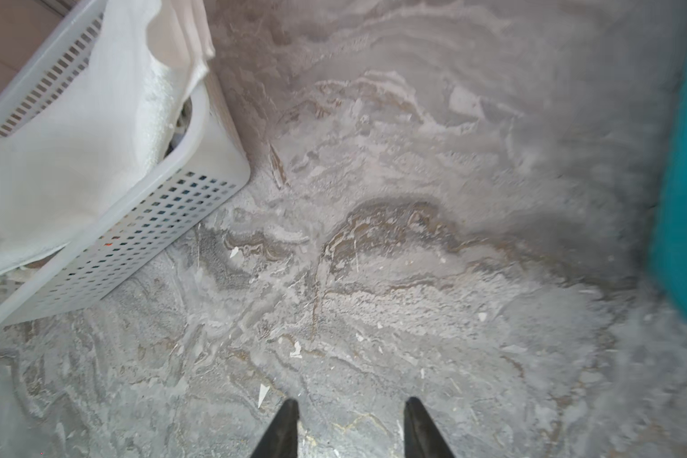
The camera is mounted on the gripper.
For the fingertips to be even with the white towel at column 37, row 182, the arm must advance 26.3 cm.
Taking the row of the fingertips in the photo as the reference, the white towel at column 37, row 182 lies above it.
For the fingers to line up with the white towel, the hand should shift 34.0 cm to the left.
